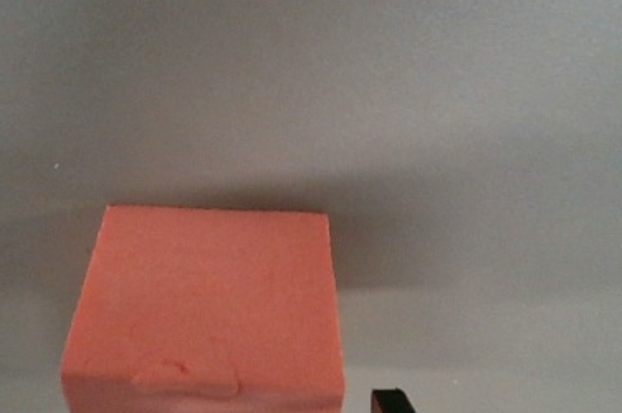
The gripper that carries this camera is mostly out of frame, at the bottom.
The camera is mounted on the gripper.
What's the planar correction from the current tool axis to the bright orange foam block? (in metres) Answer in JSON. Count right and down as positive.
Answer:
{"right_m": 0.005, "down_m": -0.022}
